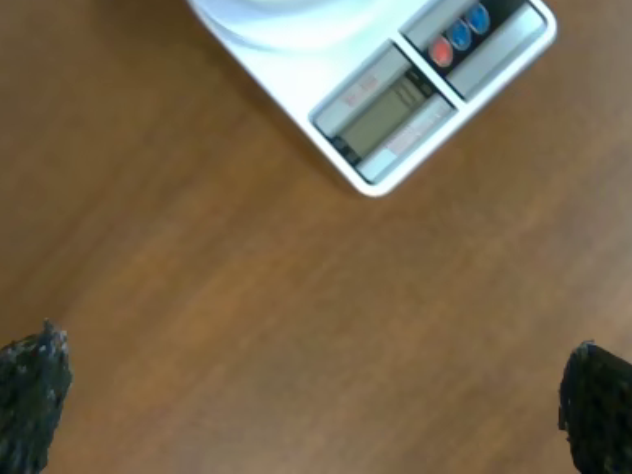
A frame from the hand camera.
I need the approach-axis distance from the fingertips to the scale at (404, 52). Answer in mm. 241 millimetres.
The scale is on the left or the right of the end effector? Right.
